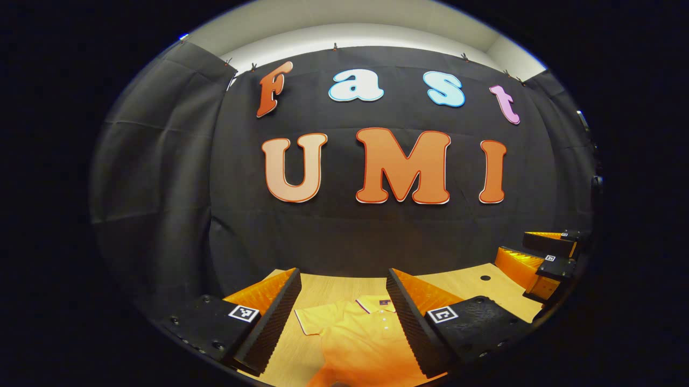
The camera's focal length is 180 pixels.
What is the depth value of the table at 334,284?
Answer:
25.5 in
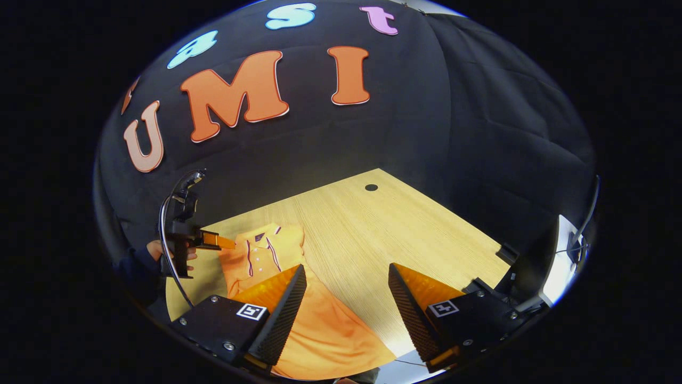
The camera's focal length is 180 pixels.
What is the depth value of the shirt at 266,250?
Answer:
17.2 in
